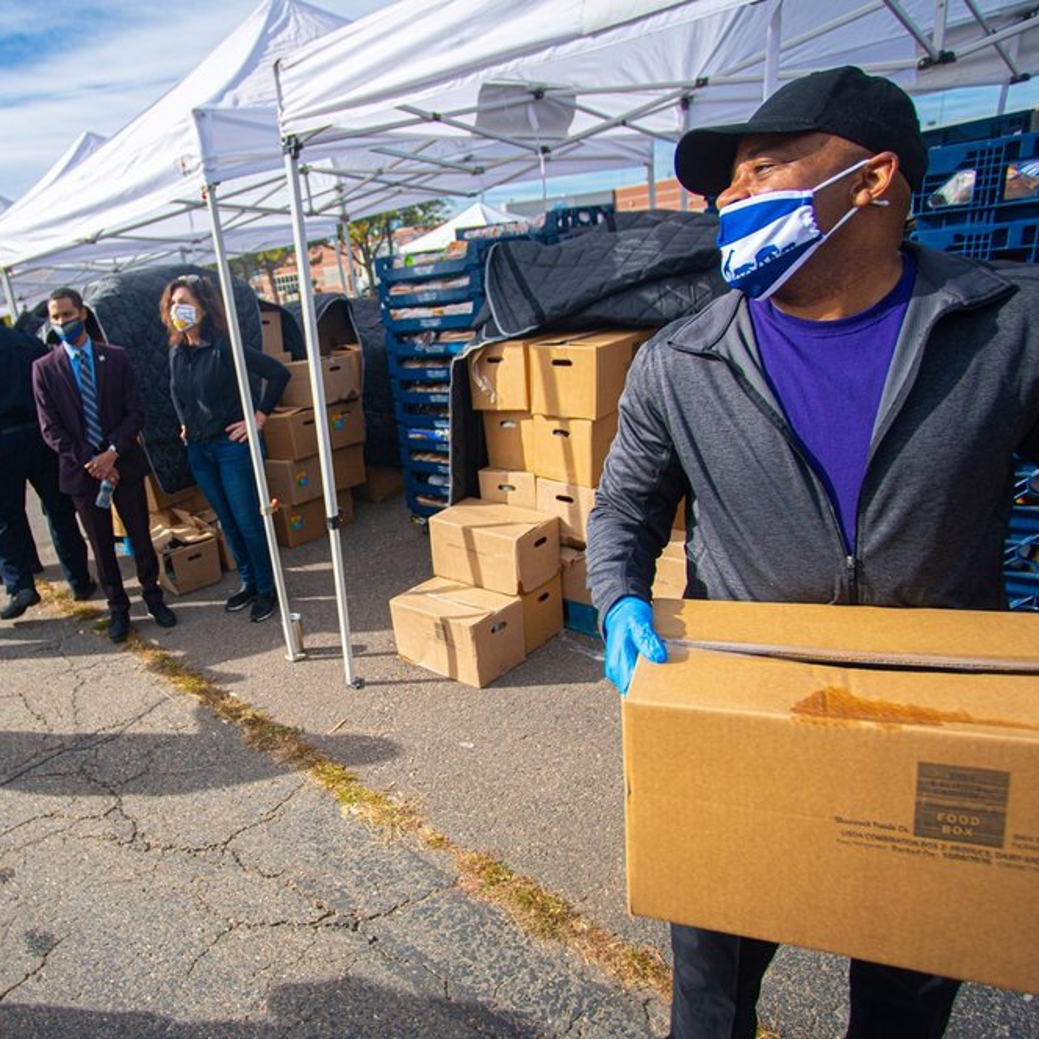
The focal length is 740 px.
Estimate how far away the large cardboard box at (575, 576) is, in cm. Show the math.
Opposite edges: (573, 547), (577, 603)
Actual size ≈ 31.4 cm
Size in the image = √((577 − 573)² + (603 − 547)²) = 56 px
Depth = focal length × actual size / size in the image = 740 × 31.4 / 56 = 414.9 cm
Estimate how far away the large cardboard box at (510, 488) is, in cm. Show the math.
Opposite edges: (478, 484), (536, 491)
Actual size ≈ 34.9 cm
Size in the image = √((536 − 478)² + (491 − 484)²) = 58 px
Depth = focal length × actual size / size in the image = 740 × 34.9 / 58 = 445.3 cm
